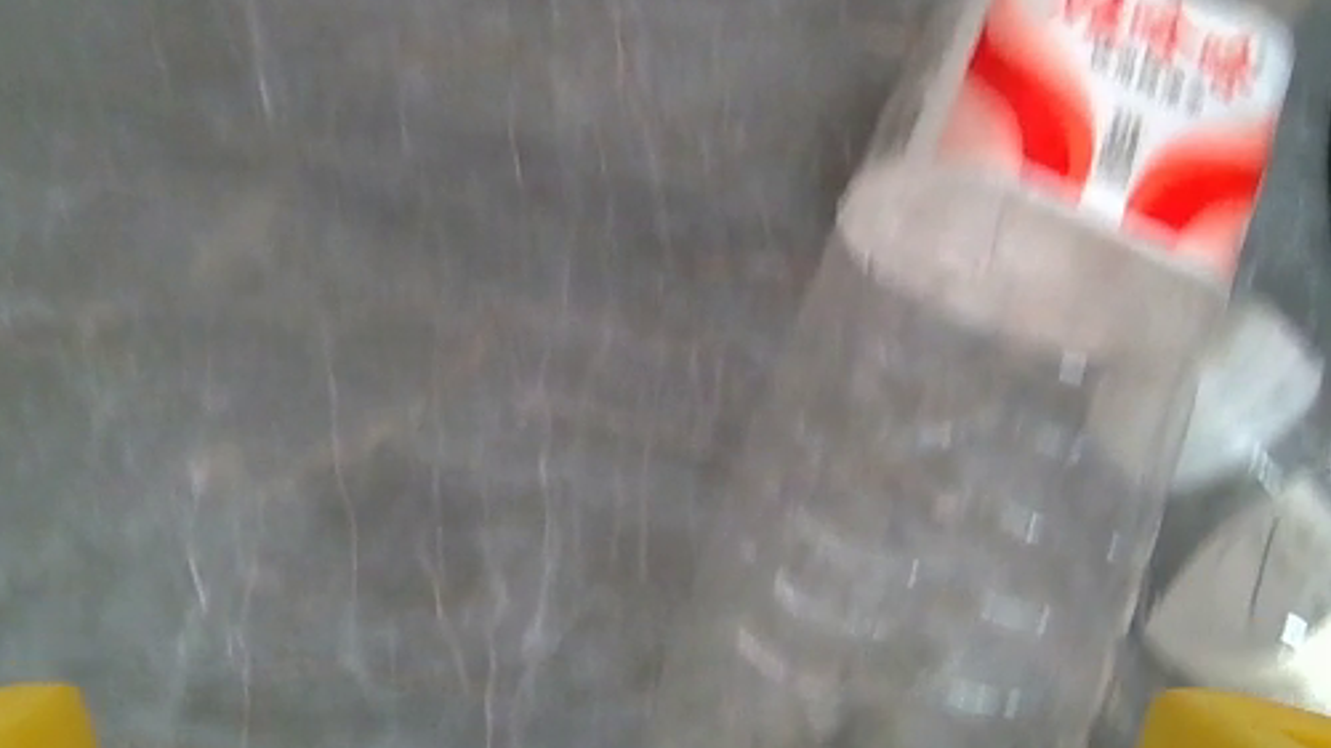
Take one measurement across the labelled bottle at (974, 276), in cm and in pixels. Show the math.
Actual size: about 6.4 cm
Edge pixels: (837, 227), (1195, 357)
Size in pixels = sqrt((1195 - 837)^2 + (357 - 227)^2) = 381 px
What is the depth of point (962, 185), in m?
0.177
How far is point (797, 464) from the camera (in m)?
0.180
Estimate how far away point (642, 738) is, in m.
0.199
